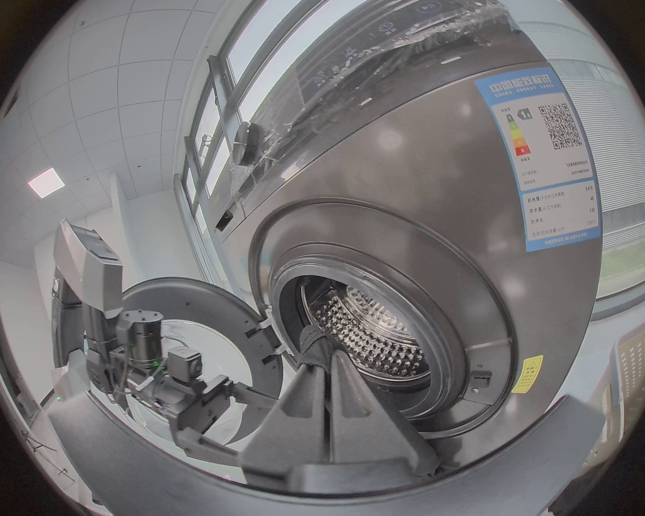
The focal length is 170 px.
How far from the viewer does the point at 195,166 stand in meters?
2.169

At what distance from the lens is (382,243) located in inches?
5.84

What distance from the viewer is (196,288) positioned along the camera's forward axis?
0.305m

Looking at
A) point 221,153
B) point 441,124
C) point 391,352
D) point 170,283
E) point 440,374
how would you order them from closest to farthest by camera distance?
point 441,124
point 440,374
point 170,283
point 391,352
point 221,153

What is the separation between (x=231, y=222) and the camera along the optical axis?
1.038 ft

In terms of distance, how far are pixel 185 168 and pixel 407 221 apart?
4264 millimetres

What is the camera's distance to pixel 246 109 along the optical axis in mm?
1163

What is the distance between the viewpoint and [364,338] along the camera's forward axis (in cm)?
46.1

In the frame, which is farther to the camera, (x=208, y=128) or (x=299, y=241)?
(x=208, y=128)

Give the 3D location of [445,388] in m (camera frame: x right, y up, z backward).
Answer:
(0.141, -0.153, -0.146)

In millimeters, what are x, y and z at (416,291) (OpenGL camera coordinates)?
(84, -31, -146)

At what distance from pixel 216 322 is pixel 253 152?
326 millimetres

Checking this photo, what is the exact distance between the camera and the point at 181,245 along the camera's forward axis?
2.991 m

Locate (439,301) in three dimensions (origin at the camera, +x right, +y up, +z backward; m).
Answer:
(0.101, -0.038, -0.133)

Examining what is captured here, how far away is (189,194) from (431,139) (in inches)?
171.03

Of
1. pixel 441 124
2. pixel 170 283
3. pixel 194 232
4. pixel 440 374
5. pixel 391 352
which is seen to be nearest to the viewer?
pixel 441 124

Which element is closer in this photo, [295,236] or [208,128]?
[295,236]

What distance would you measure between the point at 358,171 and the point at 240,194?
0.199 meters

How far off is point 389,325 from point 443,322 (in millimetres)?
405

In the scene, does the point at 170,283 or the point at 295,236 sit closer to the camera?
the point at 295,236

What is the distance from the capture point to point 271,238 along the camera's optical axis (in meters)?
0.260

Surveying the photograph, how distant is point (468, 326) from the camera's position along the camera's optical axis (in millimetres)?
119

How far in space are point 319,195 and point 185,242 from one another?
4085 millimetres
